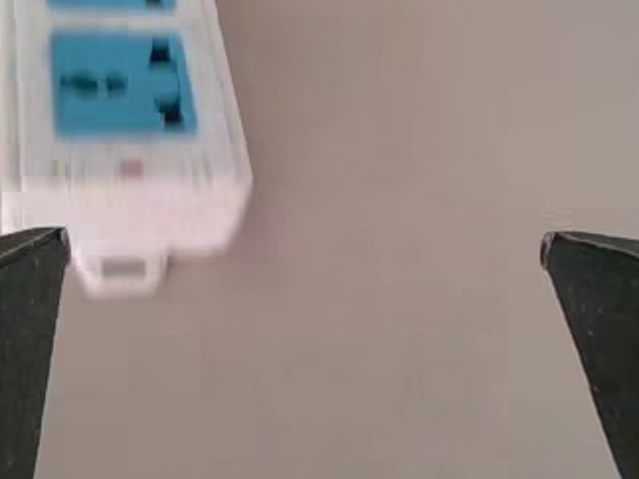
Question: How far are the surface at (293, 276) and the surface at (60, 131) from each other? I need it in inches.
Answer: around 3.1 in

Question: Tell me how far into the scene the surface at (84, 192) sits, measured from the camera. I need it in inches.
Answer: around 7.0 in

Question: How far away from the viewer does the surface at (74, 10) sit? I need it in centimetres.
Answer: around 20.1 cm

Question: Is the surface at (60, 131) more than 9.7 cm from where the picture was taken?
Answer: yes

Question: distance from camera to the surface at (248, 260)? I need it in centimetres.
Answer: around 22.3 cm

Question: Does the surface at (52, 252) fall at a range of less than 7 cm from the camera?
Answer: no

